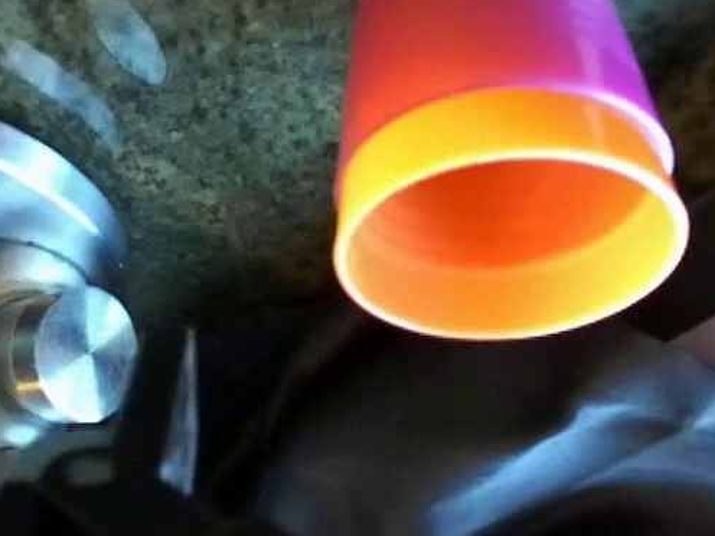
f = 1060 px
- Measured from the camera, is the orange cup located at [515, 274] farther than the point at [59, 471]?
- yes
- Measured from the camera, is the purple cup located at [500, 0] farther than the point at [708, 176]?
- no
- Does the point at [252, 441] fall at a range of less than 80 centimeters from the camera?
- yes
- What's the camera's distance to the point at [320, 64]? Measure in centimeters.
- Maybe 33.3 centimeters.
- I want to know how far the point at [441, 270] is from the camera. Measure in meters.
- Estimated at 0.252 meters.
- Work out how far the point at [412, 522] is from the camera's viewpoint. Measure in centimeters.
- Close to 39.8 centimeters.
